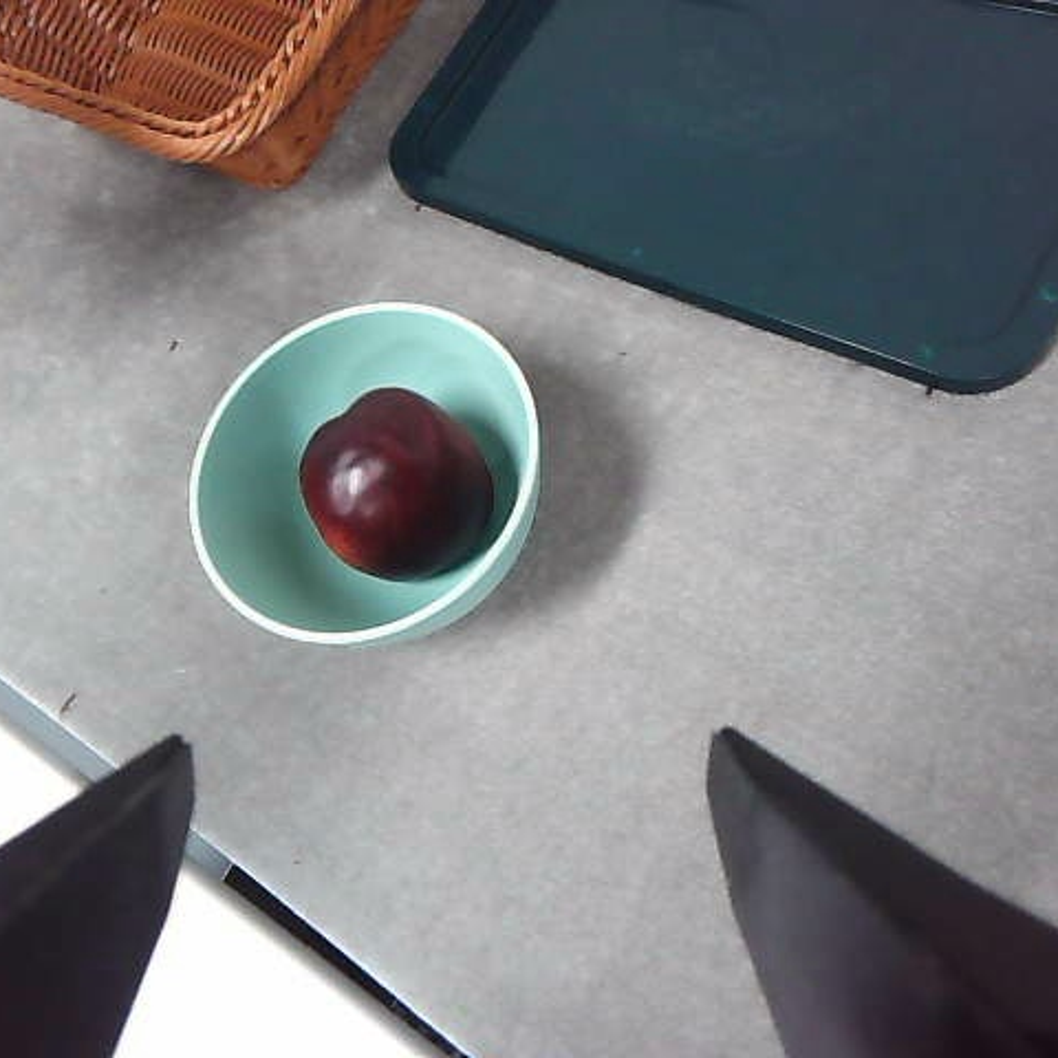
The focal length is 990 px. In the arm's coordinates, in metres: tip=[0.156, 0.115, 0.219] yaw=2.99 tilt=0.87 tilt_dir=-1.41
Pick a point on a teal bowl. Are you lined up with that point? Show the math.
Teal bowl: at (263, 552)
Going straight down, the gripper lands at: (680, 906)
Offset right in the image ≈ -0.121 m
Offset up in the image ≈ 0.110 m
Image right, in the arm's axes = (cos(yaw), sin(yaw)) = (cos(2.99), sin(2.99)) = (-0.989, 0.151)
Image up, in the arm's axes = (-sin(yaw), cos(yaw)) = (-0.151, -0.989)
Move = offset right × image right + offset up × image up = -0.121 × (-0.989, 0.151) + 0.110 × (-0.151, -0.989) = (0.103, -0.127) m
New position = tip + move = (0.156, 0.115) + (0.103, -0.127) = (0.259, -0.012) m
Distance to move = √(0.103² + (-0.127)²) = 0.164 m
Lined up (within 0.02 m)? 0.164 ≥ 0.02, so no
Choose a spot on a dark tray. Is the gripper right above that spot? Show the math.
Dark tray: at (889, 181)
Going straight down, the gripper lands at: (680, 906)
Offset right in the image ≈ 0.098 m
Offset up in the image ≈ 0.239 m
Image right, in the arm's axes = (cos(yaw), sin(yaw)) = (cos(2.99), sin(2.99)) = (-0.989, 0.151)
Image up, in the arm's axes = (-sin(yaw), cos(yaw)) = (-0.151, -0.989)
Move = offset right × image right + offset up × image up = 0.098 × (-0.989, 0.151) + 0.239 × (-0.151, -0.989) = (-0.133, -0.222) m
New position = tip + move = (0.156, 0.115) + (-0.133, -0.222) = (0.023, -0.107) m
Distance to move = √((-0.133)² + (-0.222)²) = 0.259 m
Lined up (within 0.02 m)? 0.259 ≥ 0.02, so no
